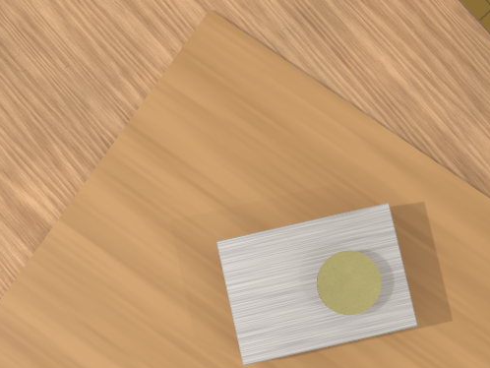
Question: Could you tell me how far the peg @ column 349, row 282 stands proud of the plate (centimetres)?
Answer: 0.6

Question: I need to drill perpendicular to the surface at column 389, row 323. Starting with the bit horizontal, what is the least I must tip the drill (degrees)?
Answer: 90

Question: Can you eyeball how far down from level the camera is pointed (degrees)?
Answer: 80

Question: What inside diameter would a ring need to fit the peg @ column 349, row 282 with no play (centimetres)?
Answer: 2.9

